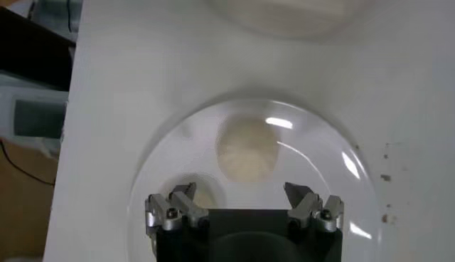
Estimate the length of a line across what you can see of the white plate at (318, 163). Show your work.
Actual span ~ 29.6 cm
Edge pixels: (136, 180), (370, 180)
Apparent span = 370 - 136 = 234 px
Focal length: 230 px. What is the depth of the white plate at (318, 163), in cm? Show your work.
Distance from the camera = focal length * actual span / apparent span = 230 * 29.6 / 234 = 29.1 cm
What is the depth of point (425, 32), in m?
0.339
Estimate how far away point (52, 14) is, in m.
0.874
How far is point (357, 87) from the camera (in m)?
0.326
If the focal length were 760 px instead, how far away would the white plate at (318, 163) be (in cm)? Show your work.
Distance from the camera = focal length * actual span / apparent span = 760 * 29.6 / 234 = 96.1 cm
